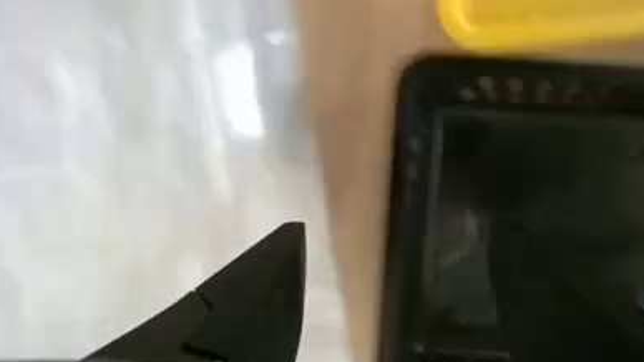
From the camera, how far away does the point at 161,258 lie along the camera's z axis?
0.796 ft

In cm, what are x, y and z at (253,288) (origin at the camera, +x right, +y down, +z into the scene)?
(-0.9, 1.5, 7.5)

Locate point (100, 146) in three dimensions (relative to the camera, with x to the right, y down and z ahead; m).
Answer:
(-0.093, -0.015, 0.234)

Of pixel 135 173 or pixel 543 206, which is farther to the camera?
pixel 135 173

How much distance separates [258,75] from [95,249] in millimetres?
106

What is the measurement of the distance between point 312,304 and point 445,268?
0.209 feet

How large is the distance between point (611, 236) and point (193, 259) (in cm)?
17.5

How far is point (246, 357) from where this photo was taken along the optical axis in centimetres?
6.5

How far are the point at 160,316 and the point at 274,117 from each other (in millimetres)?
162

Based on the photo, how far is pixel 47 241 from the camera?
0.24m

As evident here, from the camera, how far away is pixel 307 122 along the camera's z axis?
0.22 metres

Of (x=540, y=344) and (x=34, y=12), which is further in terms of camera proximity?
(x=34, y=12)

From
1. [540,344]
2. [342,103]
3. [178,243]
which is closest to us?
[540,344]

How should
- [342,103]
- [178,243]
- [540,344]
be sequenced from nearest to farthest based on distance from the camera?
[540,344]
[342,103]
[178,243]

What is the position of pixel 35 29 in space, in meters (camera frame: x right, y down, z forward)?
(-0.116, -0.062, 0.225)

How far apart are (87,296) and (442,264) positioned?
0.16 m

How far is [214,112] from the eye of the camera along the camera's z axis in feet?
0.74

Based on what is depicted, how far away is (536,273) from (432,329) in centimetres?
14.2

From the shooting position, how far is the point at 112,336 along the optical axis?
0.25m

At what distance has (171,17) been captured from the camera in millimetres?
219

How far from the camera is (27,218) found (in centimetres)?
24.4

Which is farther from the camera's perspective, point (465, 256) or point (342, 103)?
point (465, 256)

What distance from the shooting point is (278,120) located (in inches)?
8.84
